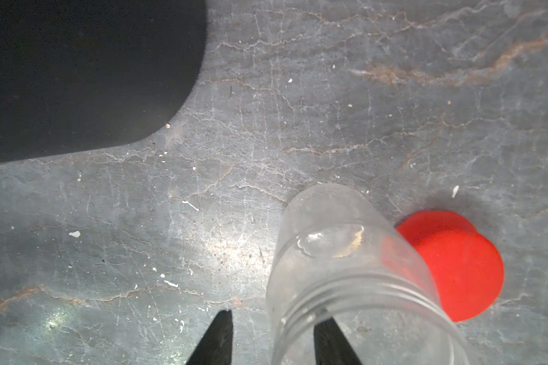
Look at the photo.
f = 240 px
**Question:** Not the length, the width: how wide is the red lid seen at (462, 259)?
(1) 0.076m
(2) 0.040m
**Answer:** 2

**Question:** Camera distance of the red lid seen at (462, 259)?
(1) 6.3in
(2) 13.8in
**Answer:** 1

